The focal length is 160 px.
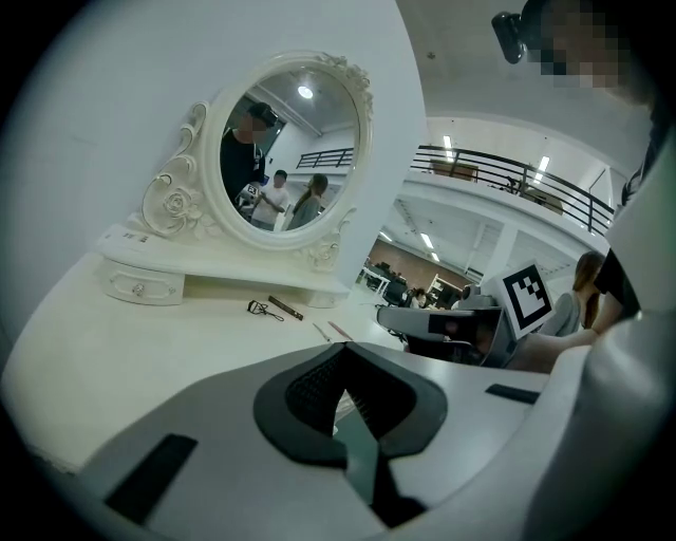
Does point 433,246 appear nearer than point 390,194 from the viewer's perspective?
No

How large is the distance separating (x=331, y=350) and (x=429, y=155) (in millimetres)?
3961

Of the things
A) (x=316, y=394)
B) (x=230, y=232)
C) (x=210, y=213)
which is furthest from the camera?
(x=230, y=232)

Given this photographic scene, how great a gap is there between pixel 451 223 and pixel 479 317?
13.116 feet

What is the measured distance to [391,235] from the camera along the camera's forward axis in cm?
466.6

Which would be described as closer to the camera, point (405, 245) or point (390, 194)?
point (390, 194)

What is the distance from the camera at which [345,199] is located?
609 millimetres

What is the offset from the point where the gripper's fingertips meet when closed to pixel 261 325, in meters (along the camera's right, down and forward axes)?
(-0.198, 0.086, 0.242)

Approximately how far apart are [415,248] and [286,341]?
5205 mm

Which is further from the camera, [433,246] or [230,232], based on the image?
[433,246]

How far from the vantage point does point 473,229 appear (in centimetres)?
282.7

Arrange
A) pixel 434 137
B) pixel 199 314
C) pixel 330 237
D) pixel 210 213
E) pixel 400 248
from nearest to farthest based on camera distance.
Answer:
1. pixel 199 314
2. pixel 210 213
3. pixel 330 237
4. pixel 434 137
5. pixel 400 248

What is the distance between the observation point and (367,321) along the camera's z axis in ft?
2.216

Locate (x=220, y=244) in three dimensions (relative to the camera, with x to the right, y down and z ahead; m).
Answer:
(-0.326, -0.065, 0.375)

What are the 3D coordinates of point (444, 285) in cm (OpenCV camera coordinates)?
(347.6, 58.5, 477.8)

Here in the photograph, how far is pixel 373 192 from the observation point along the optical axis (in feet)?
2.367

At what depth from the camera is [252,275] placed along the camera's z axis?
37.5cm

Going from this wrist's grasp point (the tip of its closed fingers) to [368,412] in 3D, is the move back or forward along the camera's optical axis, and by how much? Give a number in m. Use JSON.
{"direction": "back", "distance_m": 0.030}

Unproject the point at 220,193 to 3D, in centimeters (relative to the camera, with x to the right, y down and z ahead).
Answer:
(-29.2, -18.2, 31.6)

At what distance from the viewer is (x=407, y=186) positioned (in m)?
2.706

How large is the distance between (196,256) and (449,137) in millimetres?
5456

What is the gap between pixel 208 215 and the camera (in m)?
0.326

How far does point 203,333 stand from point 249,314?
0.134m

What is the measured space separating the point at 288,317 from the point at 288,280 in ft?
0.357

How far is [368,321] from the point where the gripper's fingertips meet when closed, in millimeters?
608

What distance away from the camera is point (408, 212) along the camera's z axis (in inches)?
153.07

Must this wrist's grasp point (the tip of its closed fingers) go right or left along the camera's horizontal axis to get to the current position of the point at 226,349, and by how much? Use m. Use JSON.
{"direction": "left", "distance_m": 0.217}
